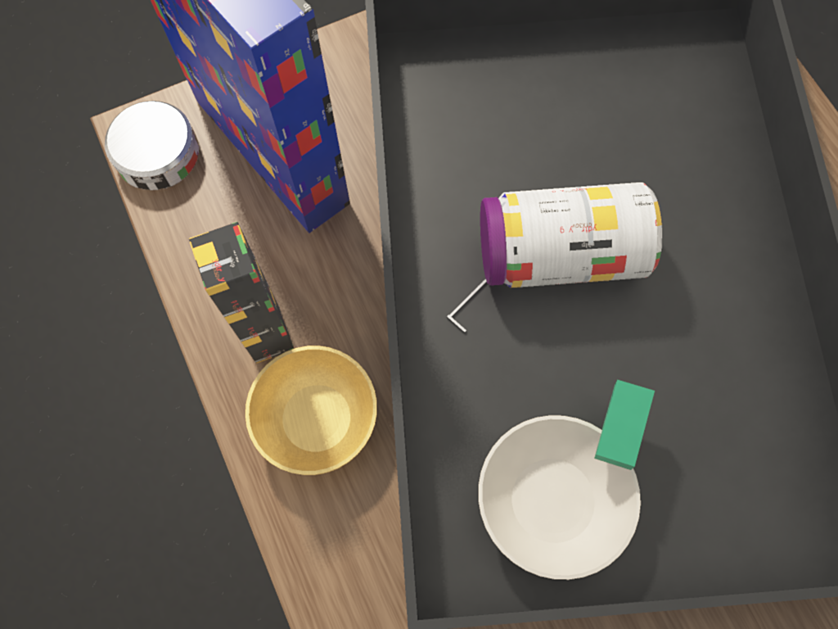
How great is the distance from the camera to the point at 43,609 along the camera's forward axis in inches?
58.19

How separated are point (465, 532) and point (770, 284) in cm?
36.9

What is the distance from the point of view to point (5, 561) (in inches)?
59.30

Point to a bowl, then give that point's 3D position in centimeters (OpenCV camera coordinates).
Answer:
(557, 499), at (11.9, 15.9, 72.2)

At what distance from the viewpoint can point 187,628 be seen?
1.465 m

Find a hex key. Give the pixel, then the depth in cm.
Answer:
(462, 305), 78.3 cm

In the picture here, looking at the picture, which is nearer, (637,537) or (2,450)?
(637,537)

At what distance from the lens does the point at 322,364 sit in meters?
0.753

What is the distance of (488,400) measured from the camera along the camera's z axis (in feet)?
2.479

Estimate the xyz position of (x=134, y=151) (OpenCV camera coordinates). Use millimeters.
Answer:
(-274, -156, 809)

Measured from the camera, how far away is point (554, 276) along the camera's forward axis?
2.426ft

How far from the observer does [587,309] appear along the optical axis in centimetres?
78.4

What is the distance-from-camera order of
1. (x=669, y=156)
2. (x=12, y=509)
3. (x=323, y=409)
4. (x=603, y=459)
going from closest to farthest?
(x=603, y=459) → (x=323, y=409) → (x=669, y=156) → (x=12, y=509)

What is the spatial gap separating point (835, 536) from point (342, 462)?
1.387 ft

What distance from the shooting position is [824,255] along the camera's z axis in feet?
2.459

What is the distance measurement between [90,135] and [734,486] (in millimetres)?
1544

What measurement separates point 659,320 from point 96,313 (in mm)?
1233

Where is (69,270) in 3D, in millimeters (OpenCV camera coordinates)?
(-705, -88, 1695)

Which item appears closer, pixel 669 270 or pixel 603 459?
pixel 603 459
